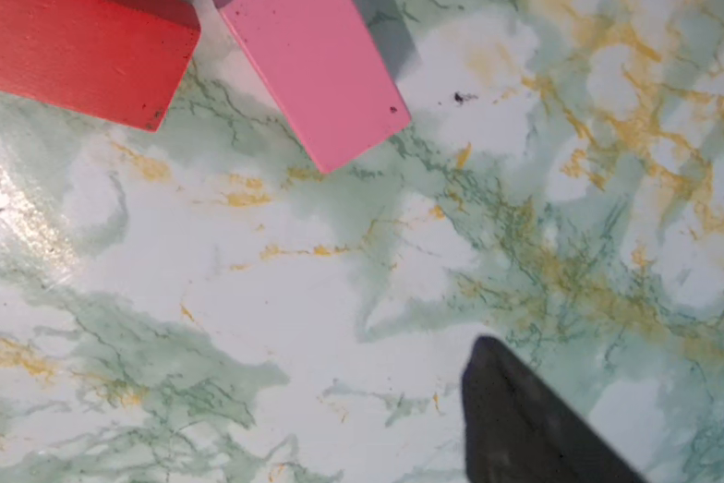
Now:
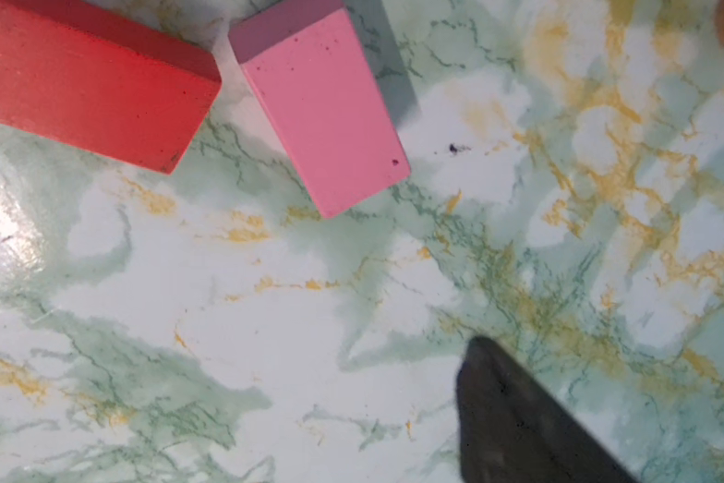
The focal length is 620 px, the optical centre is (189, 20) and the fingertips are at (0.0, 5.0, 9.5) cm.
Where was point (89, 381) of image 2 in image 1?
[96, 360]
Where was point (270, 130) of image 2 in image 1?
[261, 85]
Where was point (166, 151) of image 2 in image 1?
[149, 107]
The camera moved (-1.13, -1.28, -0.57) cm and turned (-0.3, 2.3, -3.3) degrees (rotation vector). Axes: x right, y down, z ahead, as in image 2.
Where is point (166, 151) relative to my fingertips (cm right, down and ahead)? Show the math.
Match in image 1: (149, 107)
Lens distortion: small
Corrected for the turn = (149, 107) rotated by (0.3, -2.3, 3.3) degrees = (119, 101)
Parallax in y = 101 - 151 = -50 px
Pixels from centre = 101 - 20 = 81 px
Depth = (focal length * move down - pixels from centre * move ahead) / parallax = (620 * (-1.28) - 81 * (-0.57)) / (-50) = (-793.6 - (-46.17)) / (-50) = -747.43 / (-50) = 14.9 cm
Right of the camera ~ -0.6 cm
Down from the camera ~ 3.0 cm
Offset = (right, down, depth) - fingertips = (-0.6, 3.0, 14.9) - (0.0, 5.0, 9.5) = (-0.6, -2.0, 5.4) cm
Would the fingertips close on that exact spot? no
